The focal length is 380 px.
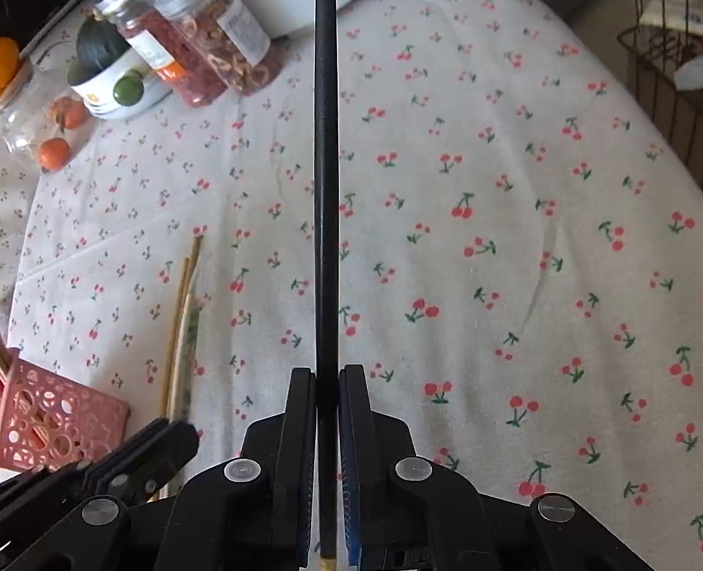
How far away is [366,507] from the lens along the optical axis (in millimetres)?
71

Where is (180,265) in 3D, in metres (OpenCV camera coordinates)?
(-0.126, -0.014, 0.318)

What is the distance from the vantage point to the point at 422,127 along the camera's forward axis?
284mm

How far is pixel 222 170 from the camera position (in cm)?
34.3

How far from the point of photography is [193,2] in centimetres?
28.2

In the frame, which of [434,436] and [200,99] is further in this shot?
[200,99]

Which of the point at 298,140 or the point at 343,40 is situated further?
the point at 343,40

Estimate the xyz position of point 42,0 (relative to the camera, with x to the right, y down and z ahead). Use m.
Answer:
(-0.422, -0.386, 0.422)

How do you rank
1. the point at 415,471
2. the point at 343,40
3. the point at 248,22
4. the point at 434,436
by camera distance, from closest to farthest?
the point at 415,471, the point at 434,436, the point at 248,22, the point at 343,40

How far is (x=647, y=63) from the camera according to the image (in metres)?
0.339

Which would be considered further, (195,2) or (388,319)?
(195,2)

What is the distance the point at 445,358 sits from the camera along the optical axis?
0.721 ft

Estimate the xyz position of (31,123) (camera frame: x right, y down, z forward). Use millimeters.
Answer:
(-386, -192, 423)

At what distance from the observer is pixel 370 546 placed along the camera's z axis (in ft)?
0.212

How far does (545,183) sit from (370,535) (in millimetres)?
221

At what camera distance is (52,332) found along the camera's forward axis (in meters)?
0.352

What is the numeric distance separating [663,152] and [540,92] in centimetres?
9.1

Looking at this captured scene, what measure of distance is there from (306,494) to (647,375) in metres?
0.173

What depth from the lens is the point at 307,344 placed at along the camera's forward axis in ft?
0.833

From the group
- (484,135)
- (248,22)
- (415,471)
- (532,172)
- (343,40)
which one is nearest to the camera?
(415,471)

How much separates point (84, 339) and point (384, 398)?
0.263 m

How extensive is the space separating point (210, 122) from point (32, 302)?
260 millimetres

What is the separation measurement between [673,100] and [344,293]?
1.228ft
